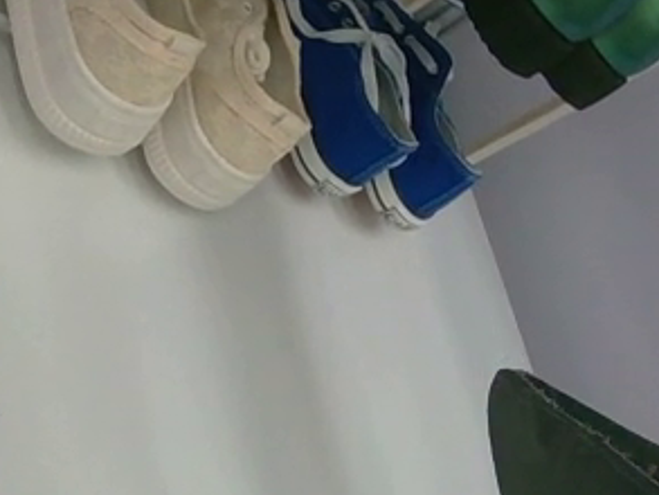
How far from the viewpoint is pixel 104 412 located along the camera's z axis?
45.9 cm

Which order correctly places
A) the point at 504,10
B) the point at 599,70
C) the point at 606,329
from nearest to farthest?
1. the point at 504,10
2. the point at 599,70
3. the point at 606,329

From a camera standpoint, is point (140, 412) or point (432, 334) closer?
point (140, 412)

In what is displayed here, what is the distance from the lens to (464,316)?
0.792 m

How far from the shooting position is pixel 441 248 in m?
0.812

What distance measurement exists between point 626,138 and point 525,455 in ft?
2.608

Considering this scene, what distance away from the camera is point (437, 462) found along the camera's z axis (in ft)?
2.202

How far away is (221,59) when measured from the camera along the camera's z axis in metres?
0.516

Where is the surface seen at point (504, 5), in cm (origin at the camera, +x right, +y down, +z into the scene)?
(10.0, -14.0, 53.0)

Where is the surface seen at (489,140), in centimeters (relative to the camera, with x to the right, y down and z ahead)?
(12.7, -8.6, 73.7)

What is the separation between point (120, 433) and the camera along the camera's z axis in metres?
0.462

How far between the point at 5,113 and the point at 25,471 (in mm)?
207

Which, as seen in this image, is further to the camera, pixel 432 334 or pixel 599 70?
pixel 432 334

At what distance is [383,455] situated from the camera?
626 millimetres

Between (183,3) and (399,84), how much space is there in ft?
0.723

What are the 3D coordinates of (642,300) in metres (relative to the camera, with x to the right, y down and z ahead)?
(0.287, 0.050, 0.849)

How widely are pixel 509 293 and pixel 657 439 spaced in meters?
0.198

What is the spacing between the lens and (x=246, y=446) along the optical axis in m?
0.529

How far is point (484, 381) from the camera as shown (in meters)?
0.774

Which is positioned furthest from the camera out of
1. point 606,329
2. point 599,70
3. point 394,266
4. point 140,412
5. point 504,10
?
point 606,329

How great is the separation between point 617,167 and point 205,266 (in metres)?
0.480

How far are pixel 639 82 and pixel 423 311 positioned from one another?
1.068 ft
